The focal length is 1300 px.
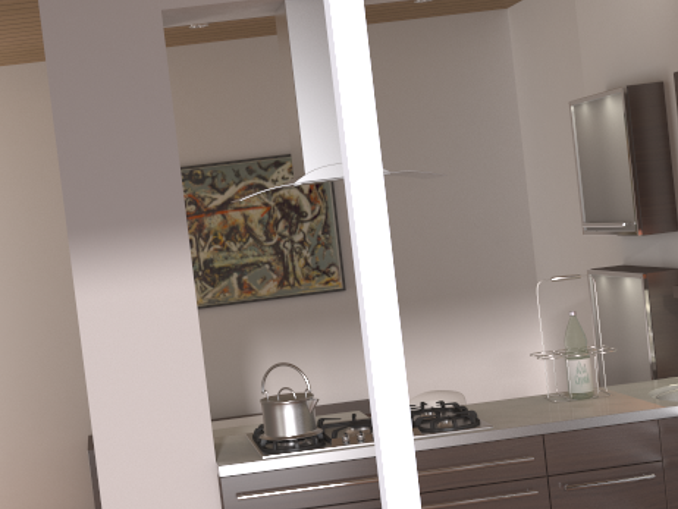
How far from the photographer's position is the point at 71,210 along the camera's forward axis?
4254 mm

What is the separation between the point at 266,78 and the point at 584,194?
217 cm

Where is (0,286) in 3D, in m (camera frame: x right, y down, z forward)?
(-1.87, 0.18, 7.07)

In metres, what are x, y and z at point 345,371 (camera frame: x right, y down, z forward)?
(0.03, 0.67, 7.43)

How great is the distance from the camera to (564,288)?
7.20 meters

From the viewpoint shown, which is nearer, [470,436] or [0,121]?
[470,436]

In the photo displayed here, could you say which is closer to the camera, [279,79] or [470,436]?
[470,436]

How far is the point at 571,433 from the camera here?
450cm

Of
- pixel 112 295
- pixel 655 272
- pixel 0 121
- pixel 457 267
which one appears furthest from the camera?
pixel 457 267

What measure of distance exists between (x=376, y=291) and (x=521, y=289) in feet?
22.1

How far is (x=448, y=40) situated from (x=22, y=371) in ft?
9.96

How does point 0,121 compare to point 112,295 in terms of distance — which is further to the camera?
point 0,121

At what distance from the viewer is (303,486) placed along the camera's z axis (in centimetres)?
433

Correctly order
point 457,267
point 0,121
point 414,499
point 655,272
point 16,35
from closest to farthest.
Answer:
point 414,499, point 655,272, point 16,35, point 0,121, point 457,267

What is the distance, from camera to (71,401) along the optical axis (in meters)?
7.15

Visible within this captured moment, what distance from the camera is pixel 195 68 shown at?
7.25 meters

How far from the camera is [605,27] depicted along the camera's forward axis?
5878 mm

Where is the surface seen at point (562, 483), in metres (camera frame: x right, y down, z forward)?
(0.75, 0.77, 4.49)

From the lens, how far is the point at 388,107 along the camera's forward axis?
745 centimetres

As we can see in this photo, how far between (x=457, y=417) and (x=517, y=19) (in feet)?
11.0

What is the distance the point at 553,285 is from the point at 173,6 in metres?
3.64

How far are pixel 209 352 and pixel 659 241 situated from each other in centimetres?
272

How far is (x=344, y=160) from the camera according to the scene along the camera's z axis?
0.96 metres
